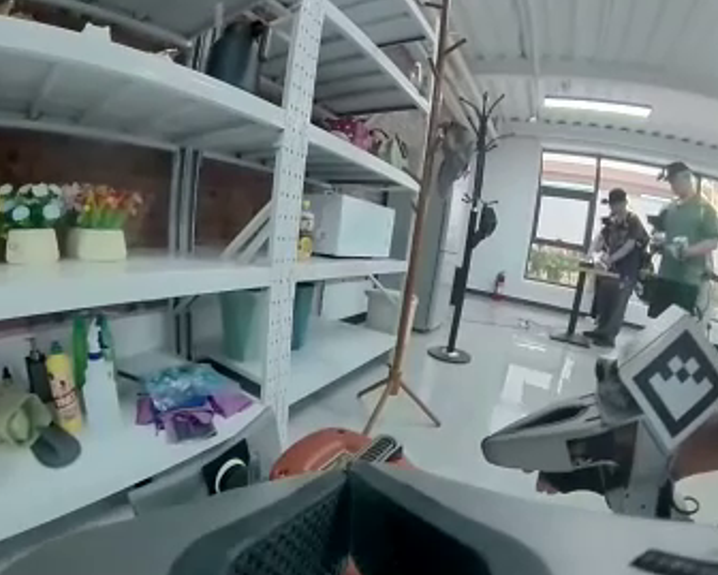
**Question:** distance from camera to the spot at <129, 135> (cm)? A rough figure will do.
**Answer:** 93cm

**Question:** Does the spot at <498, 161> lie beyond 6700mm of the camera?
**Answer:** no

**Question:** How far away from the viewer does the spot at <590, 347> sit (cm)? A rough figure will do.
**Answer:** 287cm

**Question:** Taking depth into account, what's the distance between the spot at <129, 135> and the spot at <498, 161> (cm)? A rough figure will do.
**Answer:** 530cm

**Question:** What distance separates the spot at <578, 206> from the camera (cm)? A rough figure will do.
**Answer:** 467cm

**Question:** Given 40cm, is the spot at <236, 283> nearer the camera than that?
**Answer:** no

